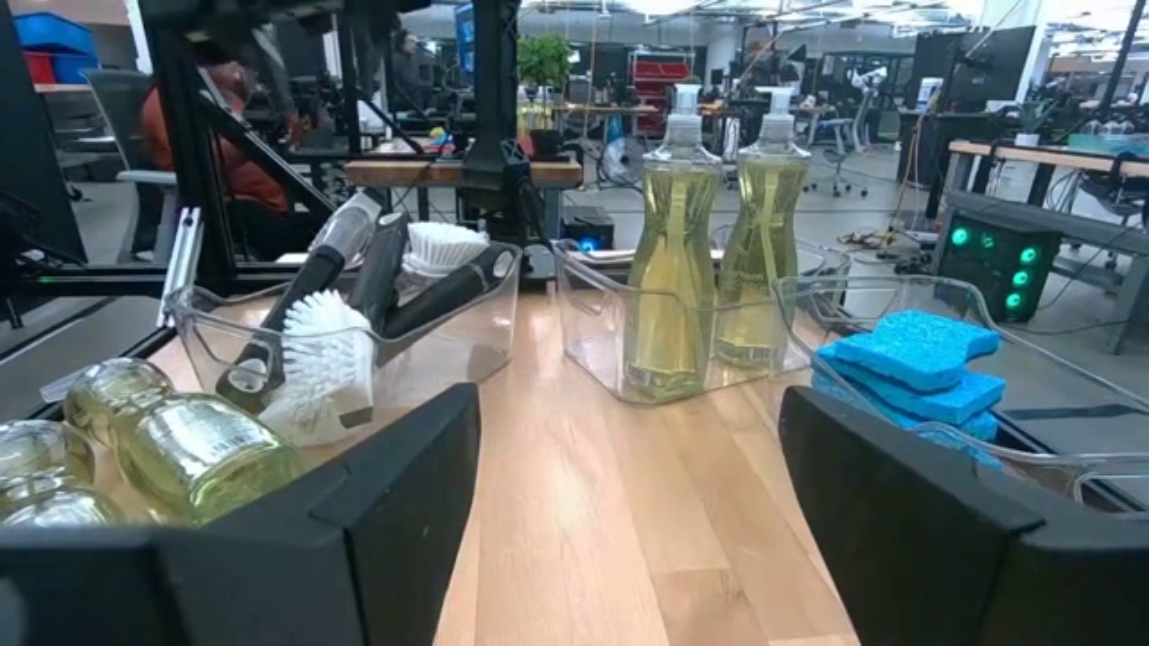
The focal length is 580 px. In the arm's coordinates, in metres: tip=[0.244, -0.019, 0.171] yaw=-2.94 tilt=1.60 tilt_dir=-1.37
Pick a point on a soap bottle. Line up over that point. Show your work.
Soap bottle: at (760, 259)
Spot straight below the gripper: below the picture
Gap right in the picture ~ 0.155 m
Gap up in the picture ~ 0.416 m
Picture right, in the arm's axes = (cos(yaw), sin(yaw)) = (cos(-2.94), sin(-2.94)) = (-0.980, -0.200)
Picture up, in the arm's axes = (-sin(yaw), cos(yaw)) = (0.200, -0.980)
Move = gap right * picture right + gap up * picture up = 0.155 * (-0.980, -0.200) + 0.416 * (0.200, -0.980) = (-0.069, -0.439) m
Target = tip + move = (0.244, -0.019) + (-0.069, -0.439) = (0.175, -0.458) m
Distance to move = sqrt((-0.069)**2 + (-0.439)**2) = 0.444 m
Lined up before moving (within 0.02 m)? 0.444 >= 0.02, so no
